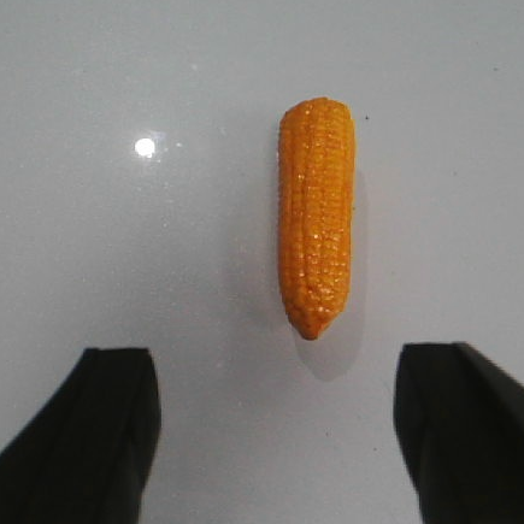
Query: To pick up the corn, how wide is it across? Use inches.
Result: 1.5 in.
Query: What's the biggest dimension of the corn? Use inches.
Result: 5.1 in.
